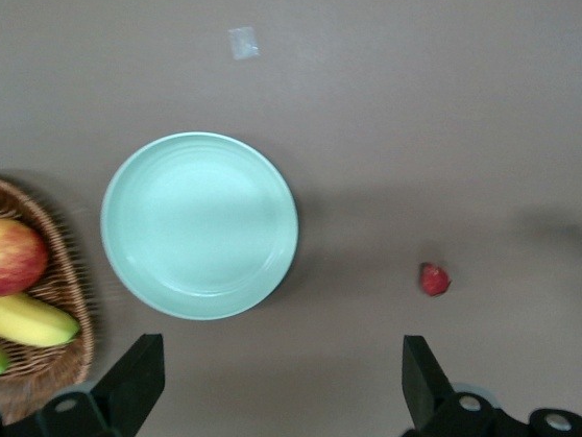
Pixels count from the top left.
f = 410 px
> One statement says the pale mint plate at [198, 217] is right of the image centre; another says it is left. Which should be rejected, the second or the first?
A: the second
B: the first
B
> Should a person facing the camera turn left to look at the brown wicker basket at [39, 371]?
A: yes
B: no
B
